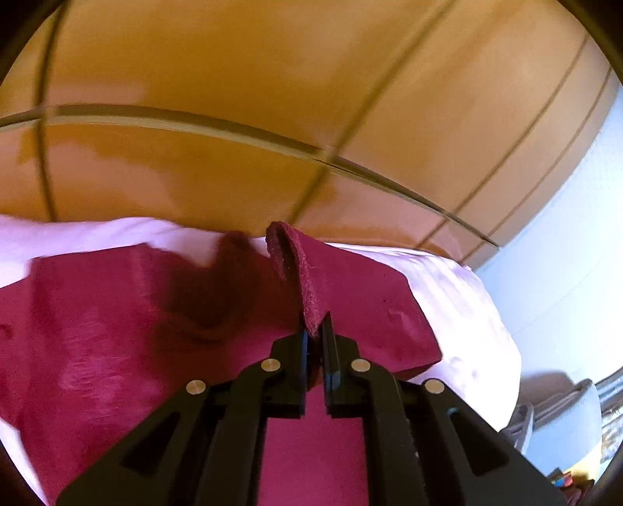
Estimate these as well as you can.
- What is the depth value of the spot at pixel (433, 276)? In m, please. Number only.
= 0.546
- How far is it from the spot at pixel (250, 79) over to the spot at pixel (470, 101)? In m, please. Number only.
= 0.340
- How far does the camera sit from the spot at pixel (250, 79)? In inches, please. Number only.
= 7.7
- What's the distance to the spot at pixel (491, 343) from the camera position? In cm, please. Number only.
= 54.3
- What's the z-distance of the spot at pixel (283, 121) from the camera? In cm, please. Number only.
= 25.1
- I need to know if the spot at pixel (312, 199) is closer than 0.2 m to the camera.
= no
